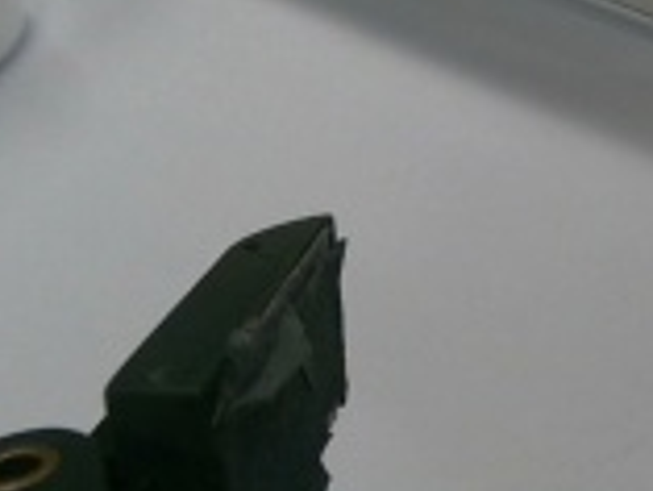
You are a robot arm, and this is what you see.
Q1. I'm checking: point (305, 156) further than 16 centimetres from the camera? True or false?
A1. true

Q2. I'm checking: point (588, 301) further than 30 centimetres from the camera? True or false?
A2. false

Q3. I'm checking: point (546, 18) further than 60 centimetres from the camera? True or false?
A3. false

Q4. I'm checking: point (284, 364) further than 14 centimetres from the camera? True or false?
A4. false

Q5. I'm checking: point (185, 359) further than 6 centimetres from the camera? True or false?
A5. true

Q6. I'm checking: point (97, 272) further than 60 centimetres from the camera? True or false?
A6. false

